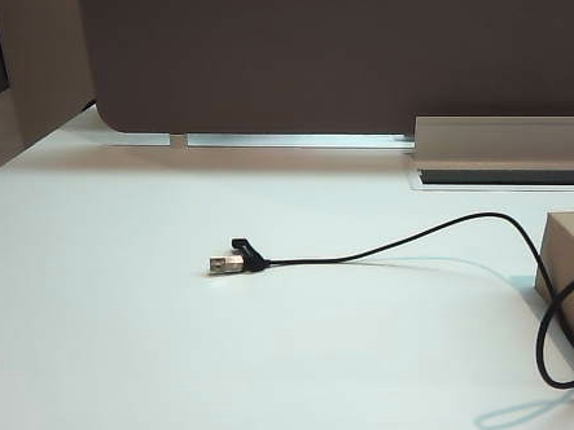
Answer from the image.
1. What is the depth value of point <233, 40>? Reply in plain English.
Relative to the camera, point <233, 40> sits at a depth of 0.755 m.
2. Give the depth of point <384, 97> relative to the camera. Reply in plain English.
Point <384, 97> is at a depth of 0.772 m.
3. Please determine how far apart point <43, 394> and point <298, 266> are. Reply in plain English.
Measured point to point, point <43, 394> and point <298, 266> are 0.223 m apart.
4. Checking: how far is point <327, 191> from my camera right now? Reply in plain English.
The z-distance from the camera to point <327, 191> is 0.665 m.
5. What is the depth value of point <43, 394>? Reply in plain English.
The camera is separated from point <43, 394> by 0.363 m.
